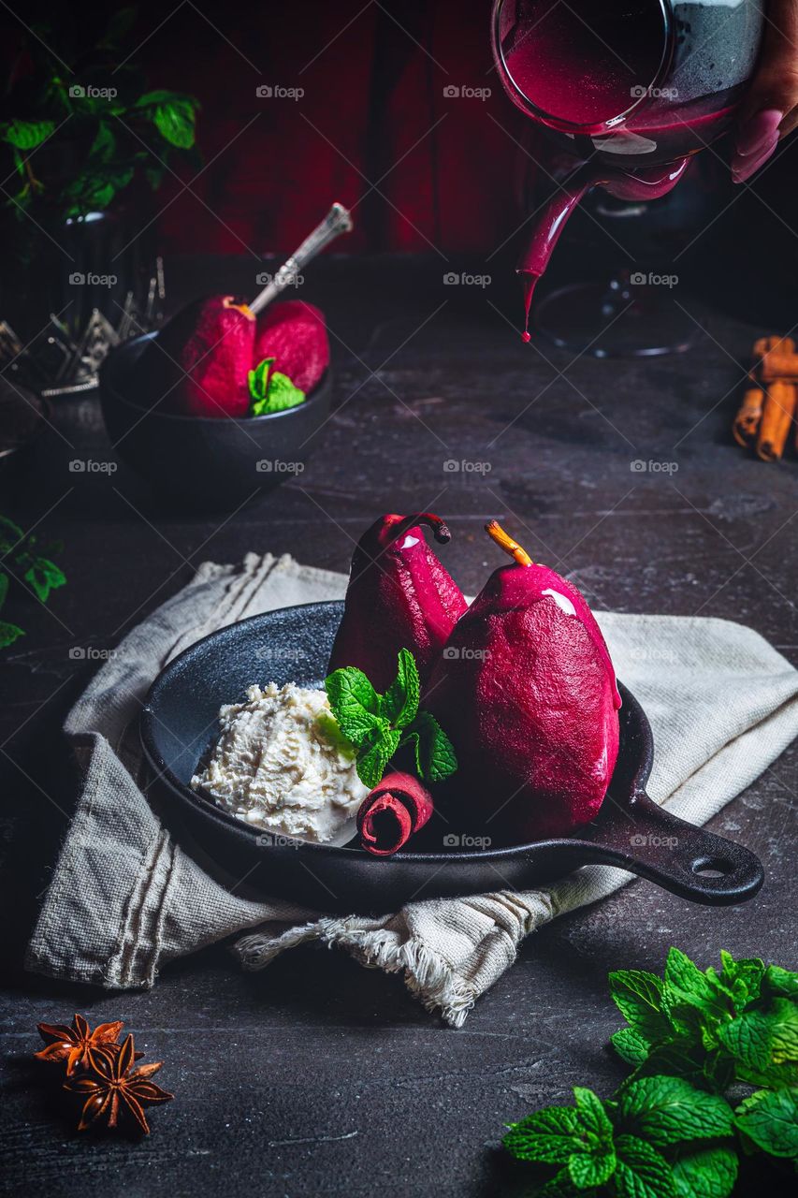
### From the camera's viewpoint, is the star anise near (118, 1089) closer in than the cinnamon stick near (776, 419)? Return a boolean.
true

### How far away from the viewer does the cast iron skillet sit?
53.8 centimeters

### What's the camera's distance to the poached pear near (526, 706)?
55.8 centimeters

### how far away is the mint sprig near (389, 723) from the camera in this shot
57.1 centimeters

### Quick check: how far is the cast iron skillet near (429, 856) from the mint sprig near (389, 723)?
5.2 centimeters

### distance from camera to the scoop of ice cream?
57.2 centimeters

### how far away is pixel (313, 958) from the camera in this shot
57.3 centimeters

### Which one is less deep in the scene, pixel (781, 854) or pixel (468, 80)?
pixel (781, 854)

